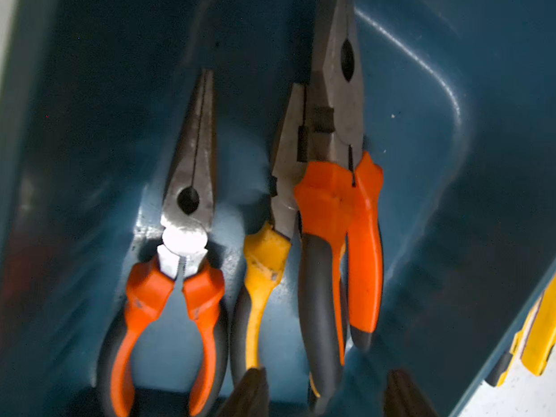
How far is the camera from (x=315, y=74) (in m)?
0.107

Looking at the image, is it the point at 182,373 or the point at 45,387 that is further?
the point at 182,373

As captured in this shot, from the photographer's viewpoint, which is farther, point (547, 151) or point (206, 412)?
point (206, 412)

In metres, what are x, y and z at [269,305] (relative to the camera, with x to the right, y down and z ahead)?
(-0.003, 0.049, 0.163)

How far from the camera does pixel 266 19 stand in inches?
4.63

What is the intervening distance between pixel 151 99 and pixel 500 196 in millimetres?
150

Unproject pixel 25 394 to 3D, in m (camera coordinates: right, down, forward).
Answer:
(-0.080, 0.057, 0.112)

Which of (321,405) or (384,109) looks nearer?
(384,109)

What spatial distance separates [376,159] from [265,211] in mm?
59

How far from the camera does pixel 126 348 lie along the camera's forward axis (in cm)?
13.7

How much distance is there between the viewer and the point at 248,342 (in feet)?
0.467

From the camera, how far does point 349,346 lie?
0.585ft

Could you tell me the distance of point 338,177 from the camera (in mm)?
113

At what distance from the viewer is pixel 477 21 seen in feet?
0.311

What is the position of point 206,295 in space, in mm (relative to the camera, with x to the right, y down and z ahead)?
(-29, 34, 133)

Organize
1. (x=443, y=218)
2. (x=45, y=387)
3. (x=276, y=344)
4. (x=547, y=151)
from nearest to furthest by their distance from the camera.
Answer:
(x=547, y=151) < (x=45, y=387) < (x=443, y=218) < (x=276, y=344)

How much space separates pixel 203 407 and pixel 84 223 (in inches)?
4.10

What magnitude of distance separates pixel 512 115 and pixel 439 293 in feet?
0.278

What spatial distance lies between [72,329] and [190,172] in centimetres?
7.7

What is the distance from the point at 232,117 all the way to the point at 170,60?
0.090 feet

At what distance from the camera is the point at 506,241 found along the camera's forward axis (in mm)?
115

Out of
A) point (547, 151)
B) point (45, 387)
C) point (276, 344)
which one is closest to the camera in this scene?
point (547, 151)

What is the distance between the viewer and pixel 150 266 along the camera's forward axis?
130 mm
